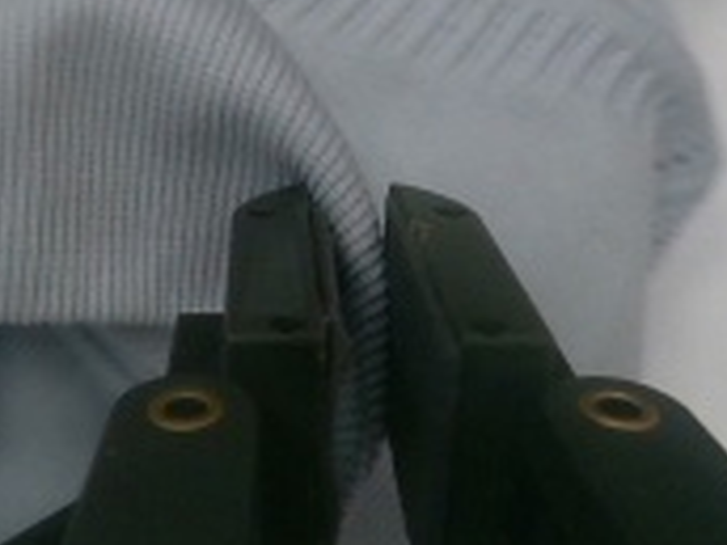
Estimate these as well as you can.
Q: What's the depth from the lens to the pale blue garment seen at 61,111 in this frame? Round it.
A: 10 centimeters
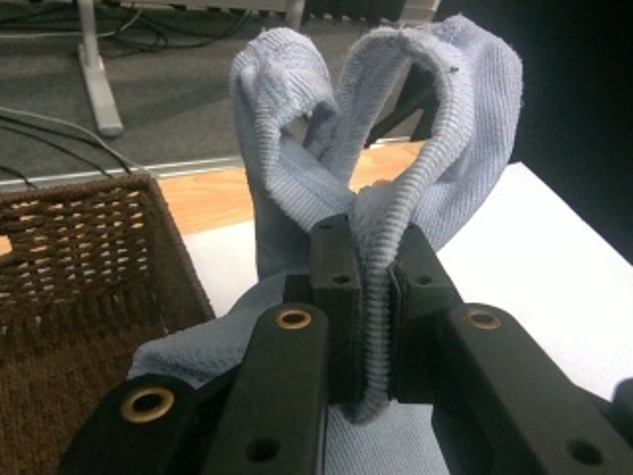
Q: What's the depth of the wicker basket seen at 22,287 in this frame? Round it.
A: 30 centimeters
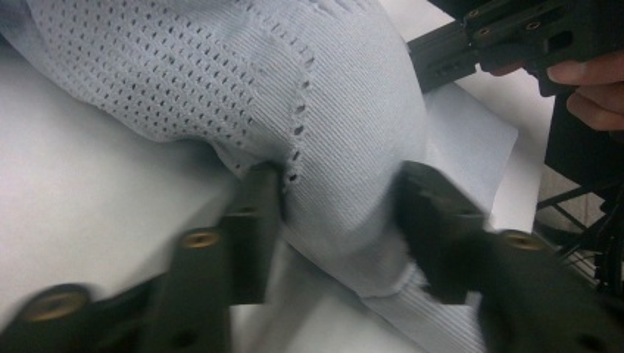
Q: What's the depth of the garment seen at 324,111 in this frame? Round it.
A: 9 centimeters
